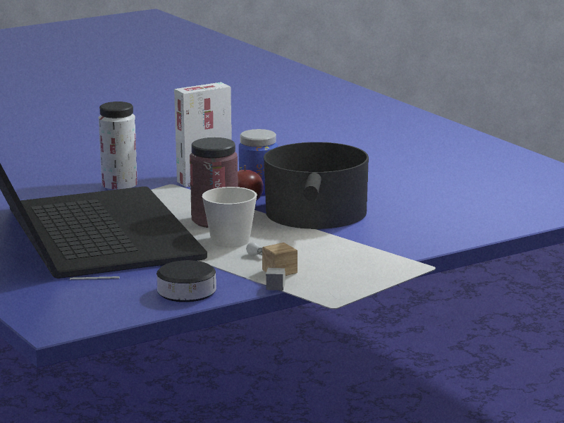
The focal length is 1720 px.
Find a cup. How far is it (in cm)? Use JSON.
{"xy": [230, 215], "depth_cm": 263.5}
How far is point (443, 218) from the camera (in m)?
2.786
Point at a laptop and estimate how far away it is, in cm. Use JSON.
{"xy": [102, 230], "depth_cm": 270.1}
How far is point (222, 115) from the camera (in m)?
2.949
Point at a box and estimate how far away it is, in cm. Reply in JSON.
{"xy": [199, 120], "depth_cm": 293.0}
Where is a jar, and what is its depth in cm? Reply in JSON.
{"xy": [118, 145], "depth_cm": 290.3}
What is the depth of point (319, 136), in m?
3.242
